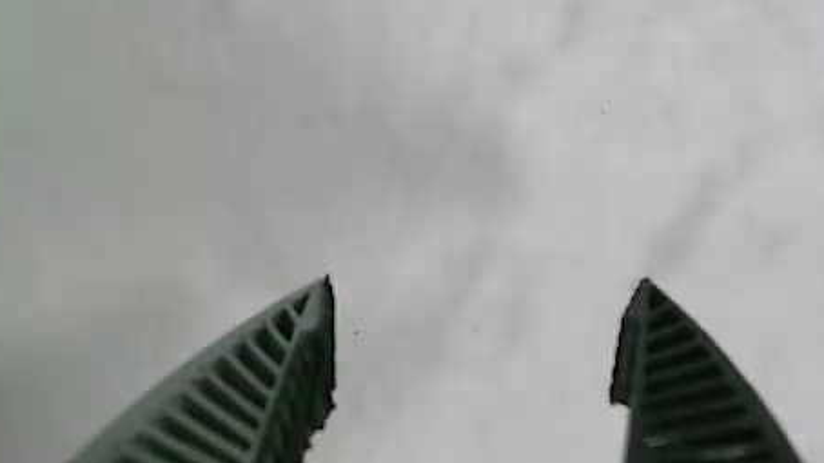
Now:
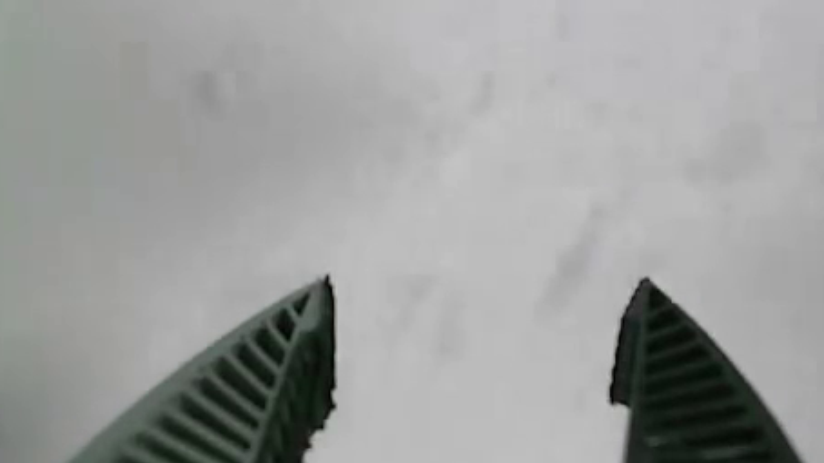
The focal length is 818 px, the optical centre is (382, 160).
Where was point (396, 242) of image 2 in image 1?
[457, 198]
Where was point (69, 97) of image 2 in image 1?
out of view
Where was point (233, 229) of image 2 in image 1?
[252, 168]
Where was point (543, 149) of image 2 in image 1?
[654, 95]
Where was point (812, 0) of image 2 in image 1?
out of view
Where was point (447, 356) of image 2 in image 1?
[510, 343]
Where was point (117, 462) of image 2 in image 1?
on the gripper
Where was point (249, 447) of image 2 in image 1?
on the gripper
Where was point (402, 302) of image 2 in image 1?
[458, 273]
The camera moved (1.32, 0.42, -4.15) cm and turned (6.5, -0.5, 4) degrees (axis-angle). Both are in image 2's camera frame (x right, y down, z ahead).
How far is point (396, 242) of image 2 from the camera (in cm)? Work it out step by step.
In image 1: (457, 198)
Lens distortion: small
Corrected for the turn = (457, 198) rotated by (-6.5, 0.5, -4) degrees = (471, 286)
Disparity in x = 471 - 396 = 75 px
Pixels from centre = 471 - 382 = 89 px
Depth = (focal length * move right - pixels from centre * move ahead) / disparity = (818 * 1.32 - 89 * (-4.15)) / 75 = (1079.76 - (-369.35)) / 75 = 1449.11 / 75 = 19.3 cm
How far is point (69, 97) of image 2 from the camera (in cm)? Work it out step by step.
In image 1: out of view, so can't triangulate
Estimated depth ~ 20.1 cm
